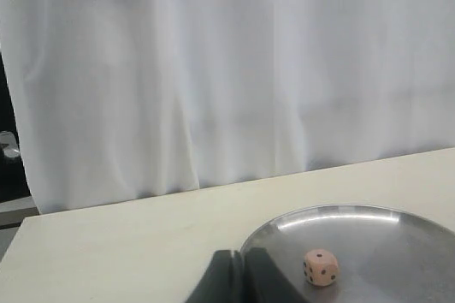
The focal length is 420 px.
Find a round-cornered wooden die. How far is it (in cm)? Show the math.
Location: (322, 270)
Edges: (321, 249), (321, 286)
Span in pixels = 286 - 249 = 37 px
Physical span ≈ 3.7 cm
Distance = focal length · physical span / span in pixels = 420 · 3.7 / 37 = 42.0 cm
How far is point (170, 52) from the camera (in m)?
0.587
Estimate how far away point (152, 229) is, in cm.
58.9
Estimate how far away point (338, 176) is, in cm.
69.5
